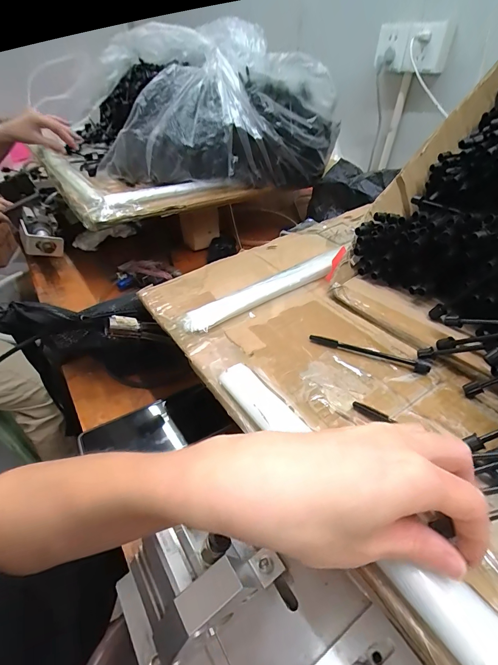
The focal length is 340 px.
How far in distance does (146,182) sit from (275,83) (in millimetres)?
284

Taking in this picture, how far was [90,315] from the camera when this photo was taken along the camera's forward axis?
1.296 feet

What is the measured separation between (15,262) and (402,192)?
8.662 ft

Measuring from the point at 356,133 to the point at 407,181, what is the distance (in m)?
1.20

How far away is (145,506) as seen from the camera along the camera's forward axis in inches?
6.07

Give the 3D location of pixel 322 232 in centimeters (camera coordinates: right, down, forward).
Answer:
(10.5, -14.4, 48.9)

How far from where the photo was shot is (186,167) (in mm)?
589

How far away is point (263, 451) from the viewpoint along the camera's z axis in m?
0.15

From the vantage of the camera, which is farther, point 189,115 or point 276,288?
point 189,115

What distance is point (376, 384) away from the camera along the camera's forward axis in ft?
0.89

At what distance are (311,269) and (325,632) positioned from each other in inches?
12.33

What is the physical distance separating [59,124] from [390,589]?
0.99 meters

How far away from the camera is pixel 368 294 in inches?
13.71

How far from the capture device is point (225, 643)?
231 mm

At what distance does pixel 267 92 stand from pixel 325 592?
2.222 ft

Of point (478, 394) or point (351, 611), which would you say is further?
point (478, 394)

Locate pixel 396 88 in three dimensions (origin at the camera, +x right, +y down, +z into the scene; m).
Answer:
(0.369, -0.610, 0.853)

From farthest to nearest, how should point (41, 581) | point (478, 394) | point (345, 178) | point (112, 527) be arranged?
point (345, 178), point (41, 581), point (478, 394), point (112, 527)

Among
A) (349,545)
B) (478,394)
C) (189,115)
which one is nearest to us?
(349,545)

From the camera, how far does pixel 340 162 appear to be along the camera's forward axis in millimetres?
684

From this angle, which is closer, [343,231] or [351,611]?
[351,611]

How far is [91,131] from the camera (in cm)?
97.9

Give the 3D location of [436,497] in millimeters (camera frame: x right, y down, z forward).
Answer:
(77, 68, 140)
